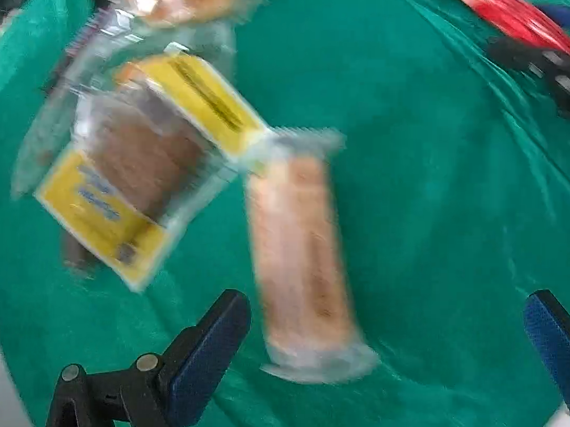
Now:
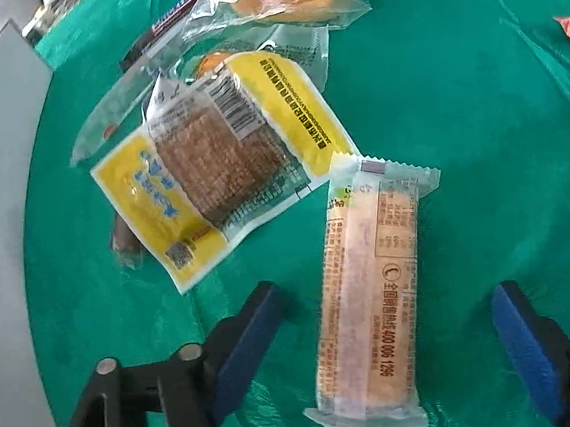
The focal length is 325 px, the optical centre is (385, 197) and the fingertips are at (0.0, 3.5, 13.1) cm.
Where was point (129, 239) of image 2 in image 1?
[79, 252]
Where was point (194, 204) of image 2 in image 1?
[132, 203]
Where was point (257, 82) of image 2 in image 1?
[171, 83]
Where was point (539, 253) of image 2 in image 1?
[447, 190]
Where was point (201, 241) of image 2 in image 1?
[143, 237]
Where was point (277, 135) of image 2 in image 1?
[195, 127]
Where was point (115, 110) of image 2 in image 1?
[44, 136]
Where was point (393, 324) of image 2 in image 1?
[324, 272]
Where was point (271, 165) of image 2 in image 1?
[194, 154]
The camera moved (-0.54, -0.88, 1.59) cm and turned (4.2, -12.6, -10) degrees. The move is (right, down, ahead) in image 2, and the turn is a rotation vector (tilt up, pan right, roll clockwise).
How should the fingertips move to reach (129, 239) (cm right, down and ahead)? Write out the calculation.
Match in image 1: (79, 252)
Lens distortion: too large to triangulate
Depth: about 11.9 cm
Right of the camera: about -12.3 cm
Down from the camera: about 2.0 cm
Offset = (right, down, depth) - fingertips = (-12.3, 2.0, 11.9) - (0.0, 3.5, 13.1) = (-12.3, -1.5, -1.2) cm
Between the fingers? no
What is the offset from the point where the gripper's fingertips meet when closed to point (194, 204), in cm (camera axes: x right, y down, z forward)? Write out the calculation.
Match in image 1: (132, 203)
Lens distortion: too large to triangulate
Depth: about 11.8 cm
Right of the camera: about -7.9 cm
Down from the camera: about 0.3 cm
Offset = (right, down, depth) - fingertips = (-7.9, 0.3, 11.8) - (0.0, 3.5, 13.1) = (-7.9, -3.2, -1.3) cm
Between the fingers? no
